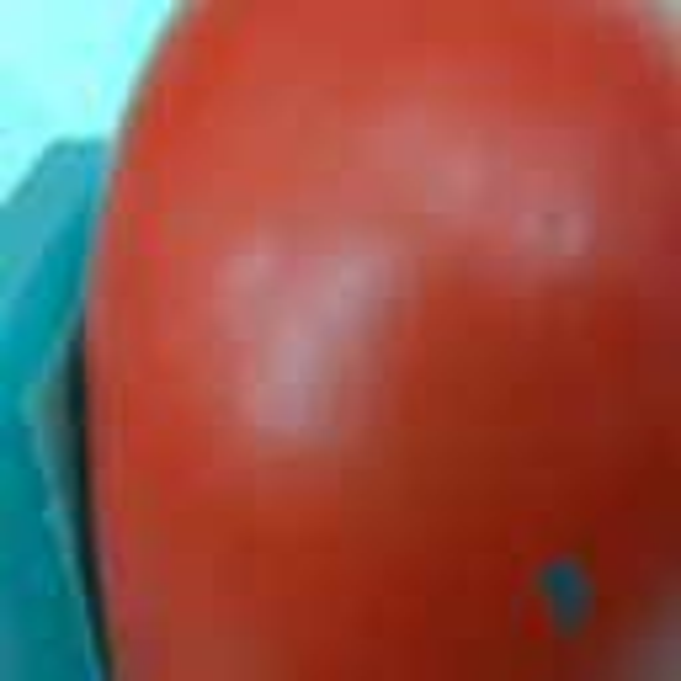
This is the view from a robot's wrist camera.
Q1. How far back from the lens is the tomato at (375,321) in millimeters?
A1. Roughly 46 mm

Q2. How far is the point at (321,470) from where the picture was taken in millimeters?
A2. Roughly 47 mm

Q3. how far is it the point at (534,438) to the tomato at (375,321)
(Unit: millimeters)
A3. Roughly 13 mm

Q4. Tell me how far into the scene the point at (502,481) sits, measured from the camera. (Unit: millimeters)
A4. Roughly 47 mm

